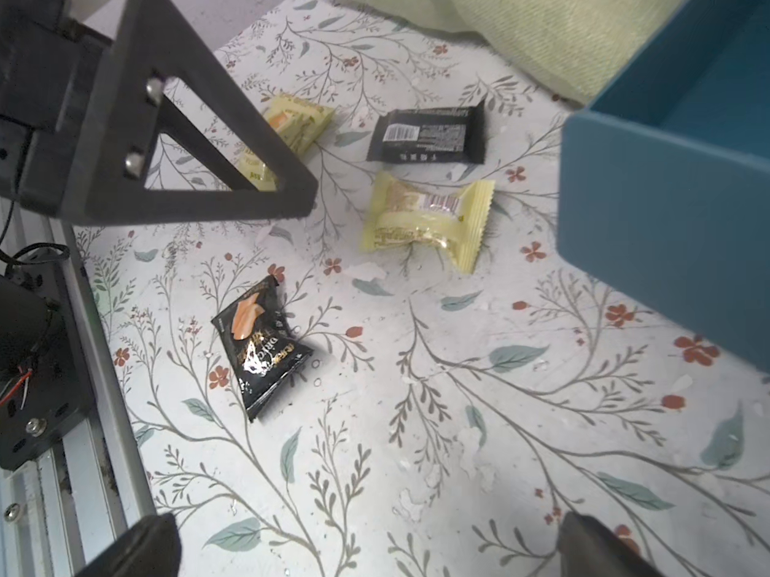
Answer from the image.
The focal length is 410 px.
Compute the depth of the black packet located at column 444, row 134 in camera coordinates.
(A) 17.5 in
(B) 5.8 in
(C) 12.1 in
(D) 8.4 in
C
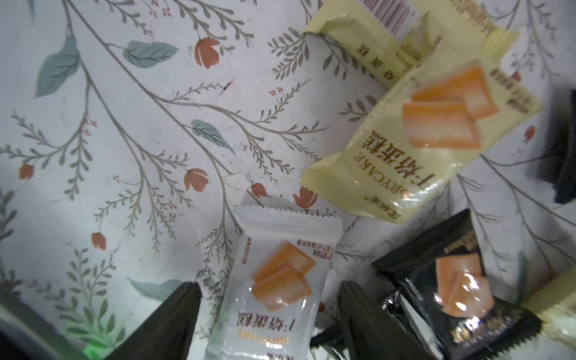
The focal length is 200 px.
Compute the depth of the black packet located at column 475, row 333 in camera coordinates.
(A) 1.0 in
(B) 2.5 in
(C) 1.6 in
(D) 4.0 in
D
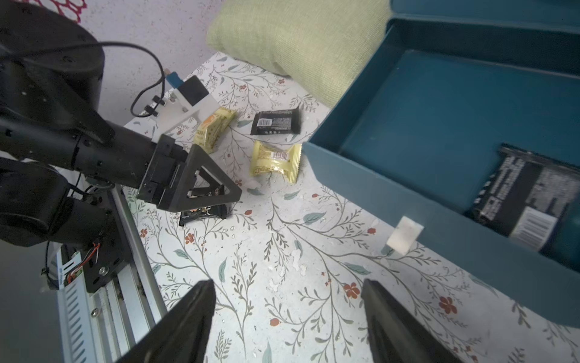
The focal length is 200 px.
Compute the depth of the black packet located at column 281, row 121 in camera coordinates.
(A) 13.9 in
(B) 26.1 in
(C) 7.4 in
A
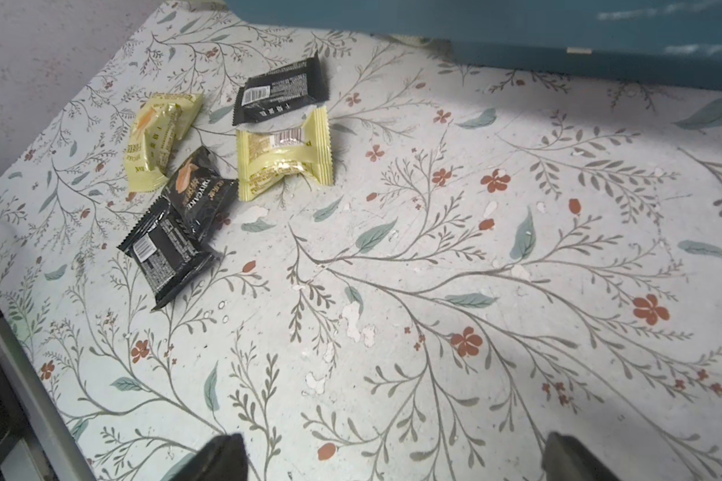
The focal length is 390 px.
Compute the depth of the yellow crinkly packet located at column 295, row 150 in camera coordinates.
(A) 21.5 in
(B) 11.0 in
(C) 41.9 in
B
